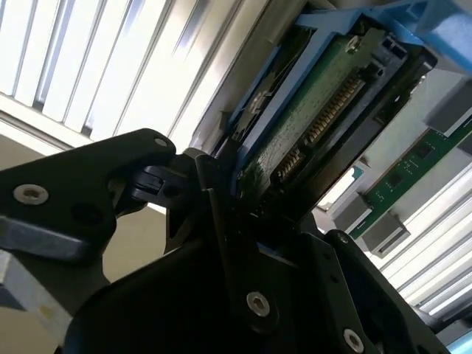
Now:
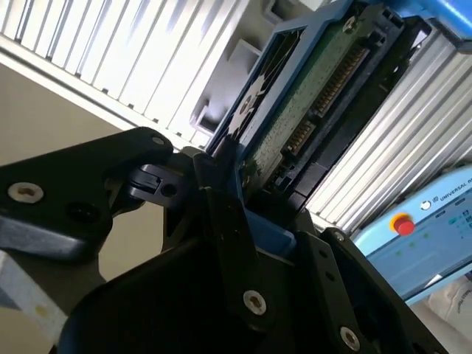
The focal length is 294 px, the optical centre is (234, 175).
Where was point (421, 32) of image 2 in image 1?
moved
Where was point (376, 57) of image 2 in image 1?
moved
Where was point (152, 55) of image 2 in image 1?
[105, 44]
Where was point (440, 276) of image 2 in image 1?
out of view
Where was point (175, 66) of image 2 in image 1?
[149, 63]
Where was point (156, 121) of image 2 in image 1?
hidden
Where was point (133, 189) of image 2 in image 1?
on the gripper
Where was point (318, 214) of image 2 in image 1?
hidden
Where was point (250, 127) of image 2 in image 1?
moved
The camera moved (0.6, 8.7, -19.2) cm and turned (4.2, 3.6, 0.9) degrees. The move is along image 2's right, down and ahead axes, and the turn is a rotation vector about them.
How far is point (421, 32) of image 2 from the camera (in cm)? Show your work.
Match in image 1: it moved, so can't triangulate
Depth: about 9.7 cm
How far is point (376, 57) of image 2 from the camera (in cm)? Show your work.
Match in image 1: it moved, so can't triangulate
Depth: about 10.1 cm
